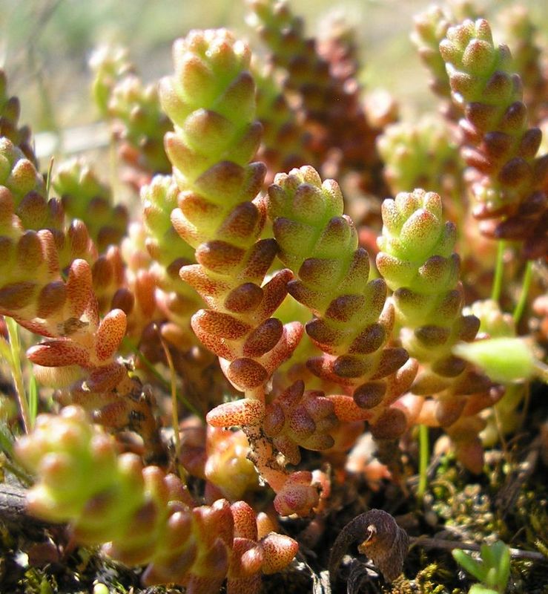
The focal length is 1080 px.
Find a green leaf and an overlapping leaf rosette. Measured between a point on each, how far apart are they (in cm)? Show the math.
Green leaf: at (500, 358), depth ≈ 7.9 cm
Overlapping leaf rosette: at (231, 241), depth ≈ 9.3 cm
Difference across the image ≈ 2.2 cm
Depth difference = 9.3 − 7.9 = 1.4 cm
Distance = √(difference across the image² + depth difference²) = √(2.2² + 1.4²) = 2.6 cm
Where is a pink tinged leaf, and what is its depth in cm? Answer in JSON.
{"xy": [58, 353], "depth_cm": 9.9}
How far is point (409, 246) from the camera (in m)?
0.099
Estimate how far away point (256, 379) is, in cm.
9.6
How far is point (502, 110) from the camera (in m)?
0.109
